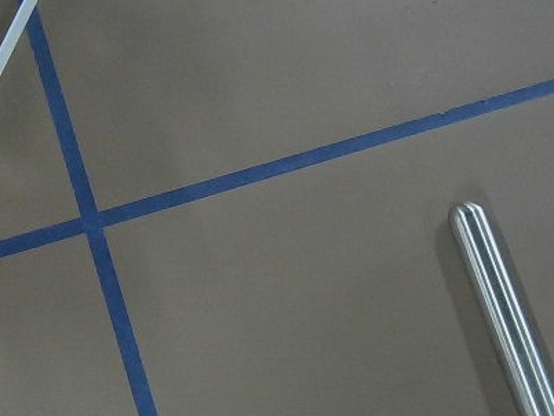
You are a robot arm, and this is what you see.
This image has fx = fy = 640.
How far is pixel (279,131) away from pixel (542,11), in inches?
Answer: 8.4 in.
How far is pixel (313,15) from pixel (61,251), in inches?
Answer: 8.7 in.
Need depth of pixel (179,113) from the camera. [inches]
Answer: 16.2 in.
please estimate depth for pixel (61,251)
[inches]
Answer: 15.4 in.
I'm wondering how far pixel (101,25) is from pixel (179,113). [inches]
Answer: 3.0 in.
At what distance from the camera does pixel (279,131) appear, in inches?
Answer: 16.3 in.
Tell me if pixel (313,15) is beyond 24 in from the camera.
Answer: No.
